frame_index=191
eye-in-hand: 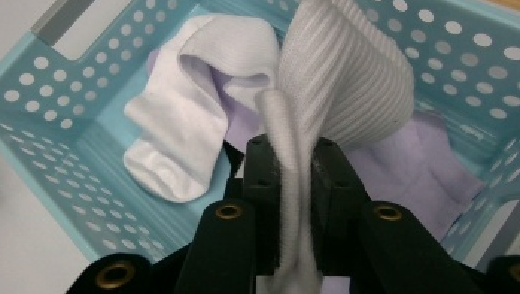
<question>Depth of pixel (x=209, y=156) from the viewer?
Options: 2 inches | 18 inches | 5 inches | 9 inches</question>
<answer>9 inches</answer>
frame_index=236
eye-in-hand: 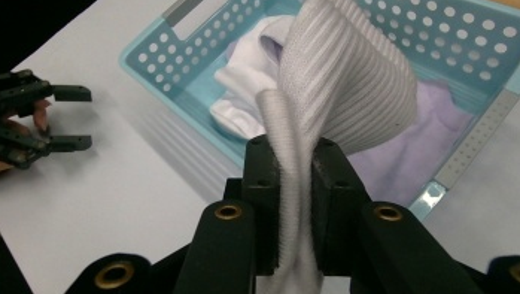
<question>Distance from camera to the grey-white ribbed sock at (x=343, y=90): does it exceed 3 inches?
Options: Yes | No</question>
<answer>Yes</answer>
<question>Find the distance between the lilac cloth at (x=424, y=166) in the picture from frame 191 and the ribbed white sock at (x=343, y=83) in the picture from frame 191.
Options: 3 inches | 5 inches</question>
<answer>5 inches</answer>
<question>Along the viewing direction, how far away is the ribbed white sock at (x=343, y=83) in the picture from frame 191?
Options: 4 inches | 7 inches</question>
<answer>4 inches</answer>
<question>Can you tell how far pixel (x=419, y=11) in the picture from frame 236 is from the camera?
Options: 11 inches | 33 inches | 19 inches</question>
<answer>11 inches</answer>
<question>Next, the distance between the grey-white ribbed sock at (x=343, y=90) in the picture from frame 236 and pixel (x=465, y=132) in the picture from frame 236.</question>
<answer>7 inches</answer>
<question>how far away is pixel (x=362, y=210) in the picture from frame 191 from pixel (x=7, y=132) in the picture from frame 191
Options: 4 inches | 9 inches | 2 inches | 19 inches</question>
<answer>9 inches</answer>
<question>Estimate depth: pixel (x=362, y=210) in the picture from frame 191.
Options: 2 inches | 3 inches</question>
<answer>3 inches</answer>
